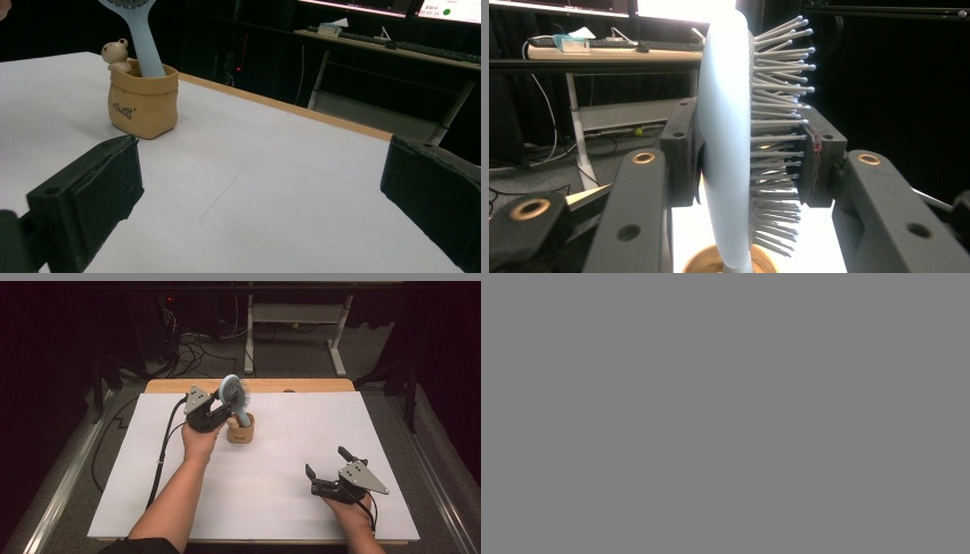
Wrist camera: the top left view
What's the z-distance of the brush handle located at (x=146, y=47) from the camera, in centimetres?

27.4 centimetres

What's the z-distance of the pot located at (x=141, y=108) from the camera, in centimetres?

27.4 centimetres

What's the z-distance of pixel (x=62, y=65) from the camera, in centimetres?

48.8 centimetres

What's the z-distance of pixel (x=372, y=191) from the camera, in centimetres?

26.5 centimetres

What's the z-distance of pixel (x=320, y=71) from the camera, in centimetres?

154.9 centimetres

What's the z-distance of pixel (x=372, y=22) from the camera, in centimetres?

144.0 centimetres

